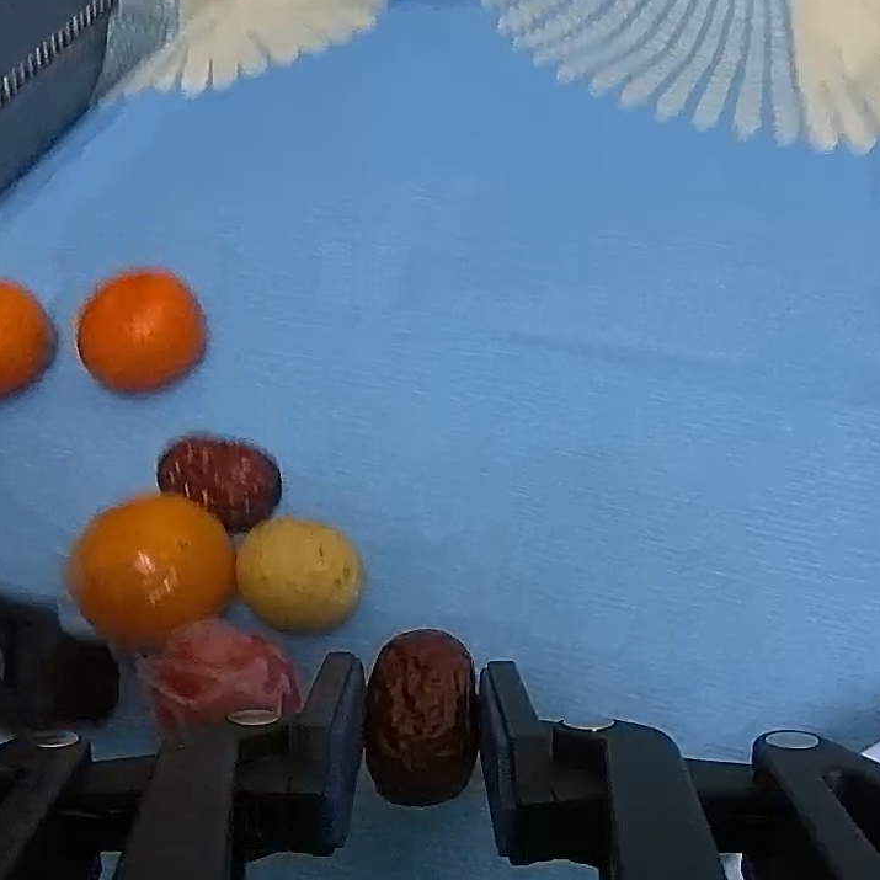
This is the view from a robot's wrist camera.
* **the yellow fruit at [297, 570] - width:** 2.8 cm.
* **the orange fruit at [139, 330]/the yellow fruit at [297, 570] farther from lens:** The orange fruit.
